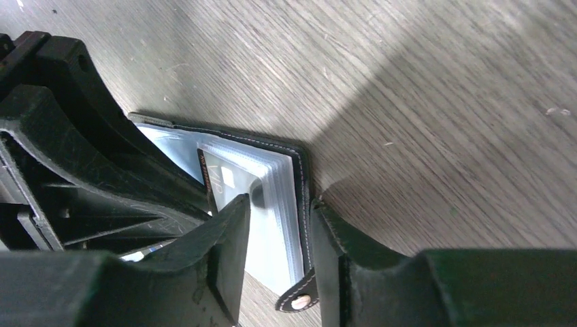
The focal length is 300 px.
What distance is point column 480, row 199 from the camera at? It's about 10.0 centimeters away.
I'm wondering how far point column 401, row 23 is from point column 303, row 221. Around 9.7 centimeters, point to point.
which one is more distant point column 20, row 241 or point column 401, row 23 Point column 20, row 241 sits farther back.
